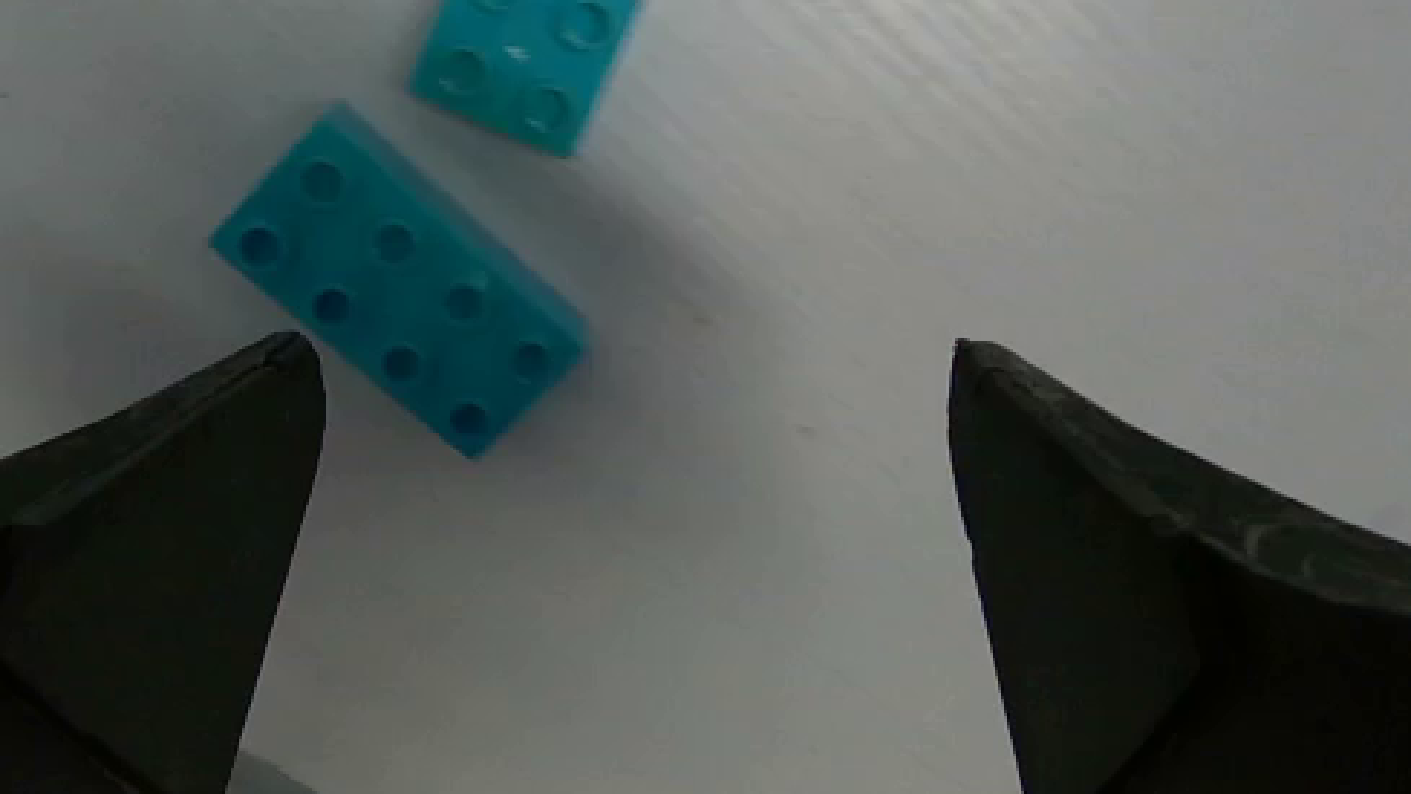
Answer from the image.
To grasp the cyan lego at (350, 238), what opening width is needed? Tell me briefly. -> The real width of the cyan lego at (350, 238) is roughly 3.3 centimeters.
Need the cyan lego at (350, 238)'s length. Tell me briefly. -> The real-world length of the cyan lego at (350, 238) comes to approximately 6.2 centimeters.
